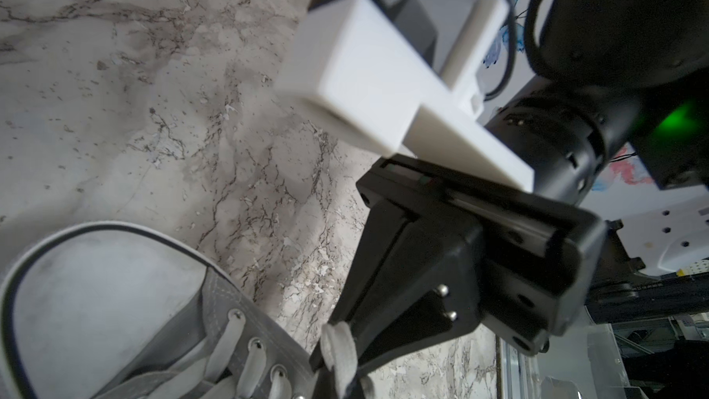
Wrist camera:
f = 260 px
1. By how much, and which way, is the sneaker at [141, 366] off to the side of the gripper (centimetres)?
Roughly 7.5 cm to the left.
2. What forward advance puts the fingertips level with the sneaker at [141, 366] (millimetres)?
7 mm or so.
